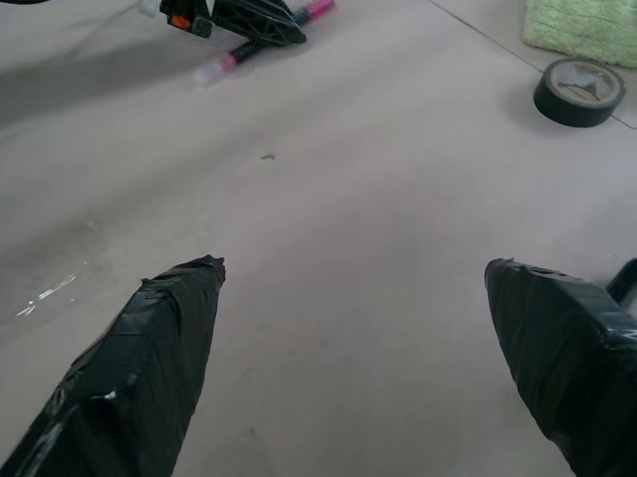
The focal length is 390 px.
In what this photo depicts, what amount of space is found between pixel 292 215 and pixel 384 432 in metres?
0.119

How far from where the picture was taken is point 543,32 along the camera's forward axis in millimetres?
282

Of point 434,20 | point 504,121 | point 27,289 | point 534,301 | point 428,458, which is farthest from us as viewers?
point 434,20

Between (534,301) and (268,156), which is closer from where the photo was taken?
(534,301)

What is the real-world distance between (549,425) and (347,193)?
16.9cm

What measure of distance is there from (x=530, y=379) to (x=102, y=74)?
33.6 cm

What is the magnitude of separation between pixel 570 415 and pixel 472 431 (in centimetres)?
8.8

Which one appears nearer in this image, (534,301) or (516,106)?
(534,301)

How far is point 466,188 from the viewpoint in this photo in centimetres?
22.8

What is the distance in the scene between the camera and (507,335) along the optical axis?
8.9cm

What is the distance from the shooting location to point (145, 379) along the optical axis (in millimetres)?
59

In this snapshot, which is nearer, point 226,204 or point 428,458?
point 428,458

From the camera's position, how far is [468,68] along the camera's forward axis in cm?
28.6

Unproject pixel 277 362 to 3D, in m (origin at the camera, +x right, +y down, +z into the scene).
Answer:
(-0.016, 0.055, 0.173)

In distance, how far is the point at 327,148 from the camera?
248 millimetres

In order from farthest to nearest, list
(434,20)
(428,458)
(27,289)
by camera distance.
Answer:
(434,20) → (27,289) → (428,458)

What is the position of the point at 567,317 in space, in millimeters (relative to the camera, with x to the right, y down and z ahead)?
(44, 14, 68)

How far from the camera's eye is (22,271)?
0.689 feet

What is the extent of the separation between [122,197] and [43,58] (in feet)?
0.580

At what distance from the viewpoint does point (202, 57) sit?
0.302 metres

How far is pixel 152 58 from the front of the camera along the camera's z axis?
305 mm

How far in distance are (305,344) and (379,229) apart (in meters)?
0.076

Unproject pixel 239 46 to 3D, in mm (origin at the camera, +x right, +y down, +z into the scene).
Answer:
(-57, -149, 302)
